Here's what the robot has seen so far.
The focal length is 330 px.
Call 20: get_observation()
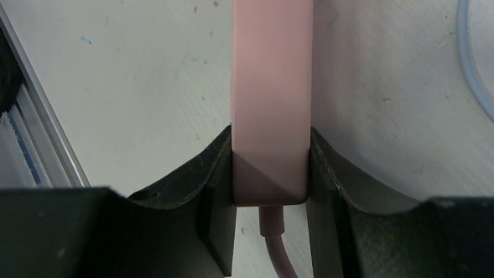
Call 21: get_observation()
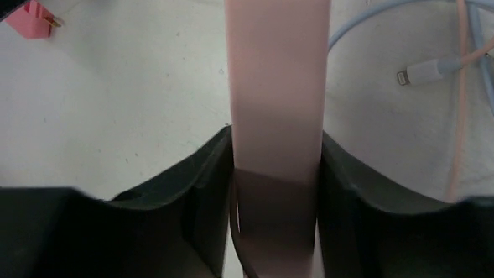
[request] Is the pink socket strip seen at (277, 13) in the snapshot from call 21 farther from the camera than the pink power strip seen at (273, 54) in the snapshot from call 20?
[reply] No.
